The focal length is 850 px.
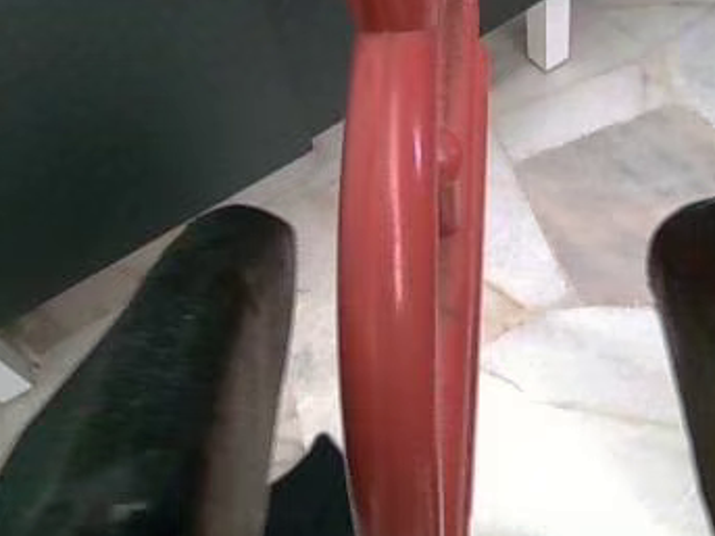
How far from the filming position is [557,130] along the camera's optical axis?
993mm

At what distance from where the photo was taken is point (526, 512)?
2.580ft

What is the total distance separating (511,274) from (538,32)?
305 millimetres

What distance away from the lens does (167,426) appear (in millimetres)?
68

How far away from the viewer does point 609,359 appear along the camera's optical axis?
0.842 m

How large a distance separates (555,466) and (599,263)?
0.226m

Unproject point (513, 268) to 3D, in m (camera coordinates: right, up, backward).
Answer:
(0.171, 0.001, -0.913)

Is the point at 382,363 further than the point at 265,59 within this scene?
No

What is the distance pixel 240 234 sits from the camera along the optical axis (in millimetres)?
93

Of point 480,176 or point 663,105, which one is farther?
point 663,105

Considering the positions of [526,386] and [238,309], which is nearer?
[238,309]

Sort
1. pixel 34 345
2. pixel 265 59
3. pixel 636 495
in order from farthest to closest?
1. pixel 34 345
2. pixel 636 495
3. pixel 265 59

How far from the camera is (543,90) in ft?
3.366

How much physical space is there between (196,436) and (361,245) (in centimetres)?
2.4

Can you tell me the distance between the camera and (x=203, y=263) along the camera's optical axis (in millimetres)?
88

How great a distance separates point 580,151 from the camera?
97.2cm

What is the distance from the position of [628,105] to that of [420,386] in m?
0.986

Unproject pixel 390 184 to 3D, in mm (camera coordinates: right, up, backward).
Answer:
(3, 8, -83)

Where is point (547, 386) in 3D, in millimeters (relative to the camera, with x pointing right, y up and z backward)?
(190, -118, -842)

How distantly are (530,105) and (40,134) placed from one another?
61.5cm

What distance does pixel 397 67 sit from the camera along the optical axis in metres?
0.086

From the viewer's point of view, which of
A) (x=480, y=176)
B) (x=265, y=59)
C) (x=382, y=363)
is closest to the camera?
(x=382, y=363)
